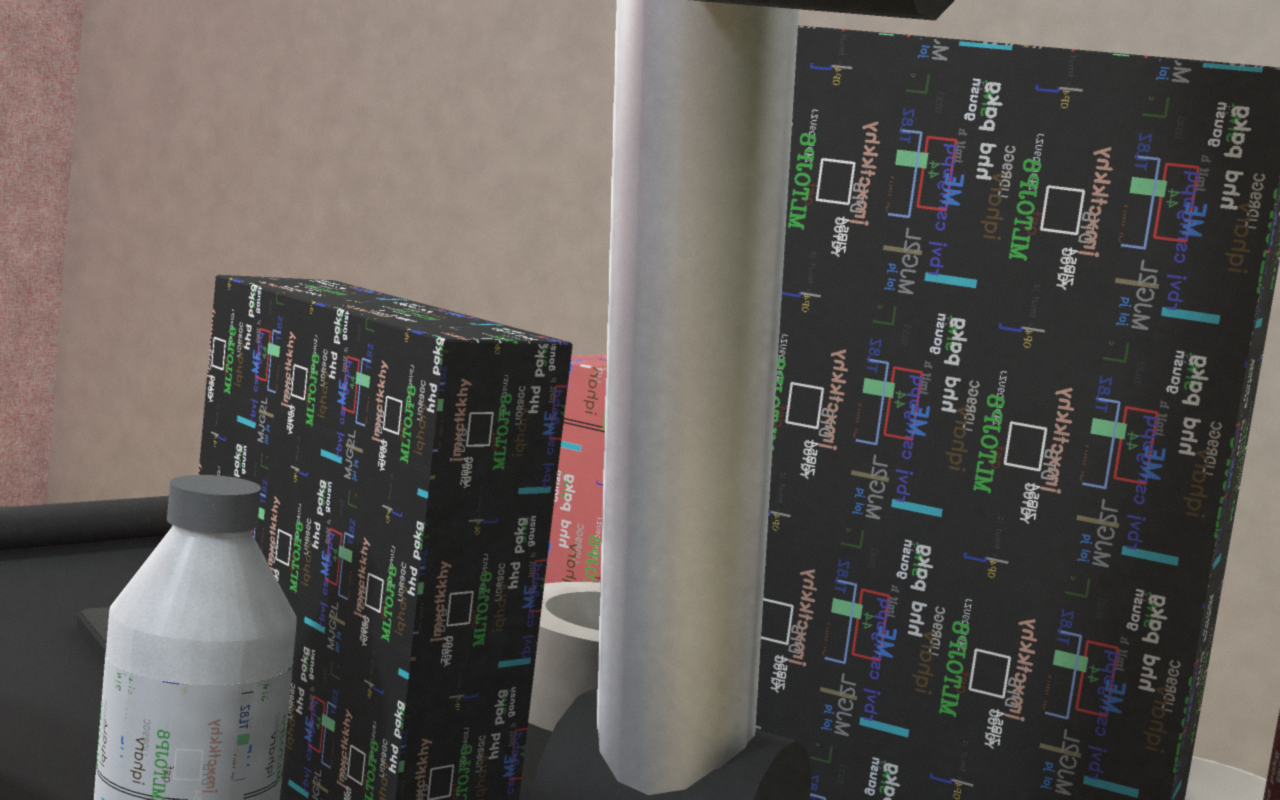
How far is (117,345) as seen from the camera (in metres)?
4.275

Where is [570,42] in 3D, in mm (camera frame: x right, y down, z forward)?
(-141, -724, 3501)

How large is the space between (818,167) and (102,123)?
154.79 inches

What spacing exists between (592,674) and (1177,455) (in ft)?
1.070

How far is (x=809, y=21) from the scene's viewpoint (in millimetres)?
3212

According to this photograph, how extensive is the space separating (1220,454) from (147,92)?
3922mm

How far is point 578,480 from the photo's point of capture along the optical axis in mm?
1004

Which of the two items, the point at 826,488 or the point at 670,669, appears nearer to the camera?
the point at 670,669

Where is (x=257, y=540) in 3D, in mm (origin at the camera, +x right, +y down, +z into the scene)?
(-150, 55, 680)

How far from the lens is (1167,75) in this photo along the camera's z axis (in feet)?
1.886

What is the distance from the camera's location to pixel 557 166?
3536 mm

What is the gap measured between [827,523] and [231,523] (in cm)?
21.5

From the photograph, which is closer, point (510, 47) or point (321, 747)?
point (321, 747)

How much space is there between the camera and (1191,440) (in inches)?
22.86

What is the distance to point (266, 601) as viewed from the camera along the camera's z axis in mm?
579

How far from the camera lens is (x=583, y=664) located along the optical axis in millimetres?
813

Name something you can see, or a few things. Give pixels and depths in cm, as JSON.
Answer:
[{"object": "bottle", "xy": [198, 659], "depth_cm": 56.2}]

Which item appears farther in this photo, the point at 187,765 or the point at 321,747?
the point at 321,747
